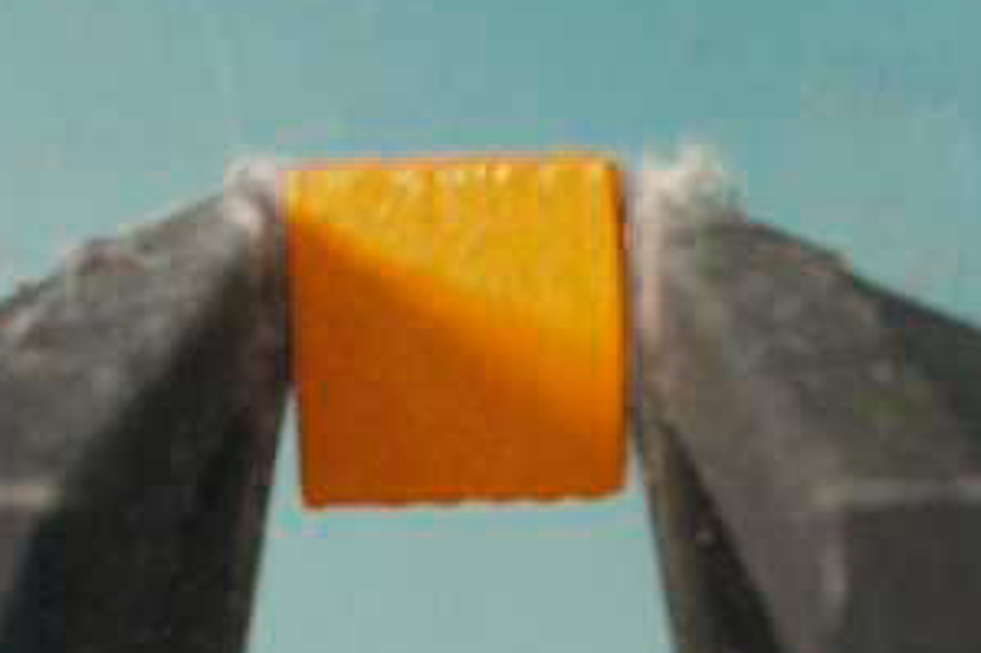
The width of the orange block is 0.022 meters.
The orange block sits 0.141 meters from the camera.
